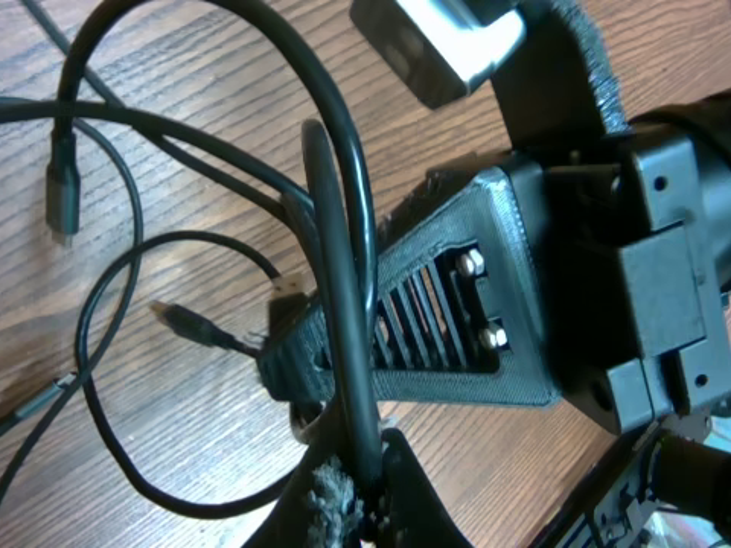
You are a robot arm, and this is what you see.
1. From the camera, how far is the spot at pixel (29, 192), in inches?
9.2 inches
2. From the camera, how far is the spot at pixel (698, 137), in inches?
5.3 inches
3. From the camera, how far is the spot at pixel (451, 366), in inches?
5.3 inches
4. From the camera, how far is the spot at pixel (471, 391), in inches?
5.3 inches
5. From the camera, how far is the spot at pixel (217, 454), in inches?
11.1 inches
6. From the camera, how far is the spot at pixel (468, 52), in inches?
4.6 inches
